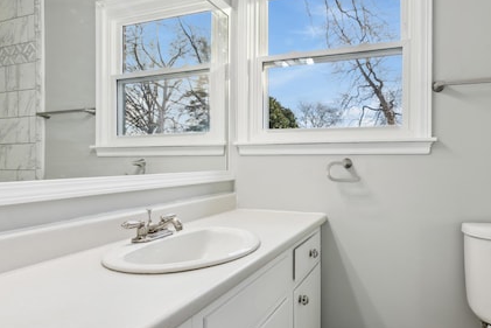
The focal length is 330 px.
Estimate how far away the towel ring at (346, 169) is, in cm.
163.2
